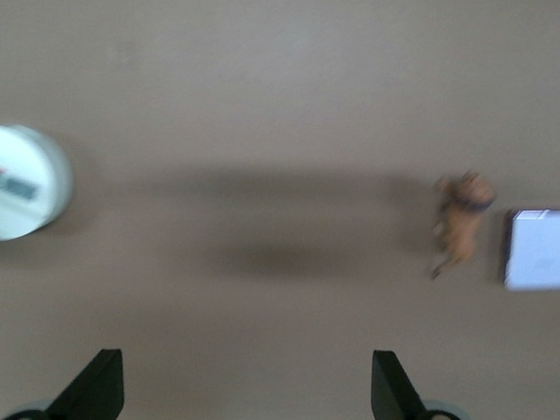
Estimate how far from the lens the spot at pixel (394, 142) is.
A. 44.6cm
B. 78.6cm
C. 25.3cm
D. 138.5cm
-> A.
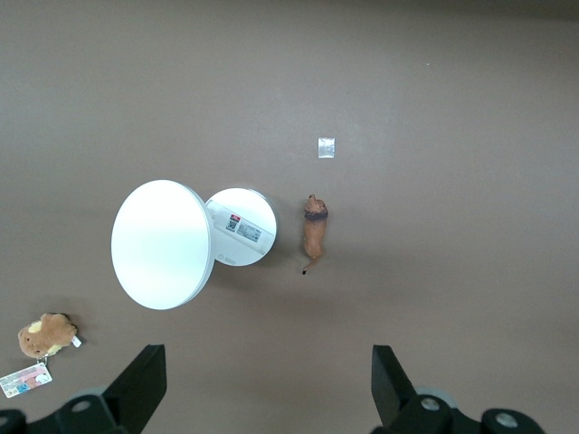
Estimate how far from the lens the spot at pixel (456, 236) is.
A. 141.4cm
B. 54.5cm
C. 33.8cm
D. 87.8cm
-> B.
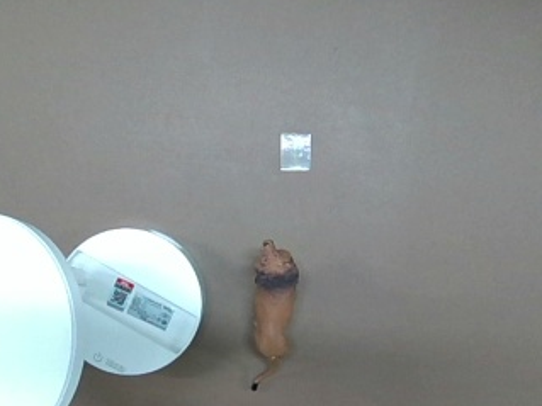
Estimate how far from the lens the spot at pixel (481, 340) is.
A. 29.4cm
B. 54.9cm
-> B.
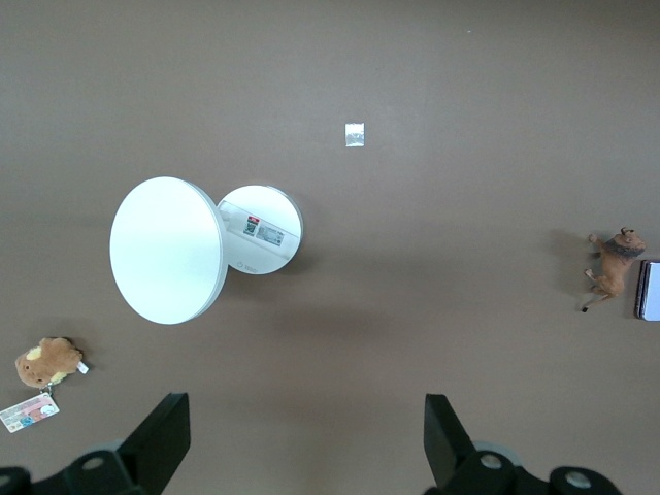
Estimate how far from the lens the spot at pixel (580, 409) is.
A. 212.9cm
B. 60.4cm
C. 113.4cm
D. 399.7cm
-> B.
